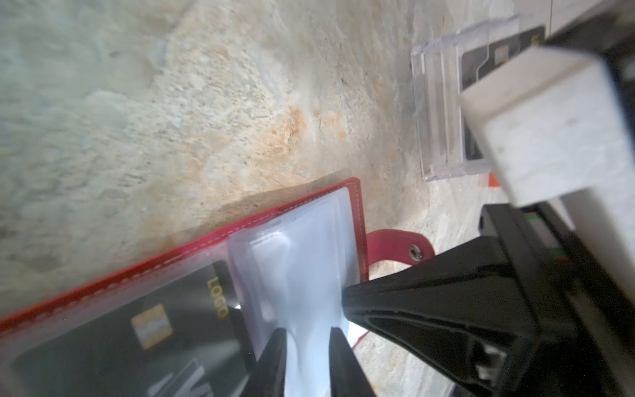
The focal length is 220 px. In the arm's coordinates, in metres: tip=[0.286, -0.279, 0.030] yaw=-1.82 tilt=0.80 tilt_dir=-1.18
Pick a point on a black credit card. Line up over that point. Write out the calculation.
Black credit card: pixel (154, 343)
Spot straight below the gripper: (285, 324)
Offset right in the image: about -0.051 m
Offset up in the image: about 0.012 m (measured in the arm's xy plane; from this camera angle, the point appears below the landing spot)
Image right, in the arm's axes = (cos(yaw), sin(yaw)) = (cos(-1.82), sin(-1.82)) = (-0.247, -0.969)
Image up, in the arm's axes = (-sin(yaw), cos(yaw)) = (0.969, -0.247)
Move = offset right * image right + offset up * image up = -0.051 * (-0.247, -0.969) + 0.012 * (0.969, -0.247) = (0.024, 0.046) m
Goal = tip + move = (0.286, -0.279) + (0.024, 0.046) = (0.310, -0.233) m
Length of the move = sqrt(0.024^2 + 0.046^2) = 0.052 m
Lined up before the move (within 0.02 m)? 0.052 >= 0.02, so no
